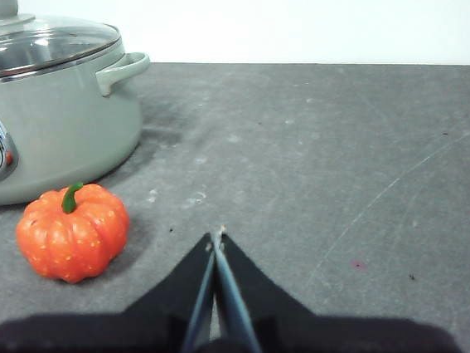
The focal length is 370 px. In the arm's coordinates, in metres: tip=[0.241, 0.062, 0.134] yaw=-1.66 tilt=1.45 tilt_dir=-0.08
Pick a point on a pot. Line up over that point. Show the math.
Pot: pixel (35, 112)
Going straight down, the gripper lands: below the picture
Gap right in the picture ≈ -0.159 m
Gap up in the picture ≈ 0.211 m
Picture right, in the arm's axes = (cos(yaw), sin(yaw)) = (cos(-1.66), sin(-1.66)) = (-0.089, -0.996)
Picture up, in the arm's axes = (-sin(yaw), cos(yaw)) = (0.996, -0.089)
Move = gap right · picture right + gap up · picture up = -0.159 · (-0.089, -0.996) + 0.211 · (0.996, -0.089) = (0.224, 0.140) m
Goal = tip + move = (0.241, 0.062) + (0.224, 0.140) = (0.465, 0.202) m
Length of the move = √(0.224² + 0.140²) = 0.264 m
Already lined up (within 0.02 m)? 0.264 ≥ 0.02, so no
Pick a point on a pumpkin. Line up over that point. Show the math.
Pumpkin: pixel (72, 231)
Going straight down, the gripper lands: below the picture
Gap right in the picture ≈ -0.106 m
Gap up in the picture ≈ 0.113 m
Picture right, in the arm's axes = (cos(yaw), sin(yaw)) = (cos(-1.66), sin(-1.66)) = (-0.089, -0.996)
Picture up, in the arm's axes = (-sin(yaw), cos(yaw)) = (0.996, -0.089)
Move = gap right · picture right + gap up · picture up = -0.106 · (-0.089, -0.996) + 0.113 · (0.996, -0.089) = (0.122, 0.096) m
Goal = tip + move = (0.241, 0.062) + (0.122, 0.096) = (0.363, 0.158) m
Length of the move = √(0.122² + 0.096²) = 0.155 m
Already lined up (within 0.02 m)? 0.155 ≥ 0.02, so no
